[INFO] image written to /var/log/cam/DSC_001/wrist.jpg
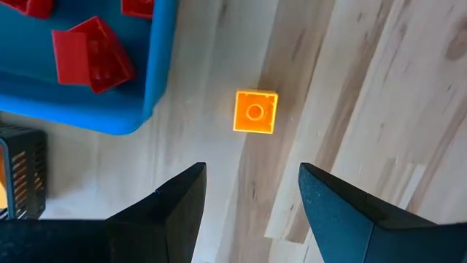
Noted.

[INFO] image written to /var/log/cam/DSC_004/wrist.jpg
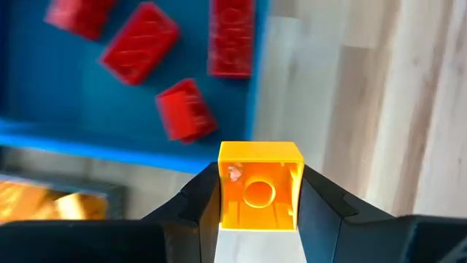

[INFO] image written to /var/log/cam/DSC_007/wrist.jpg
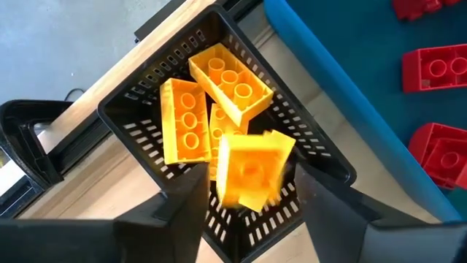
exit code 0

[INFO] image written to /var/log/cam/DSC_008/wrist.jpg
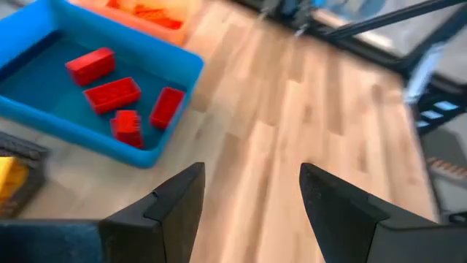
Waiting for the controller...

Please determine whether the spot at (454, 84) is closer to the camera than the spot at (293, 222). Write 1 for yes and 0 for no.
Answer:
0
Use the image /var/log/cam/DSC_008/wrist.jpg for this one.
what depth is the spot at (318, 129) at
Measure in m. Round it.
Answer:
0.46 m
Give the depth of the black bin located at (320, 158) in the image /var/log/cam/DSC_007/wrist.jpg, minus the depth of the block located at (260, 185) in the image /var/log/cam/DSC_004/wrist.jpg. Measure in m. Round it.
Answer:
0.09 m
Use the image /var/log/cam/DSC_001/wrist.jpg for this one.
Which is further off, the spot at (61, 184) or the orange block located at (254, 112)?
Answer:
the spot at (61, 184)
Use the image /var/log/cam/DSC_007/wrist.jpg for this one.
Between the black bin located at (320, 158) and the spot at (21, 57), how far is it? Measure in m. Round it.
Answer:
1.45 m
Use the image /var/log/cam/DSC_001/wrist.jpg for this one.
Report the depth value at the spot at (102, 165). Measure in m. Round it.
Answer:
0.23 m
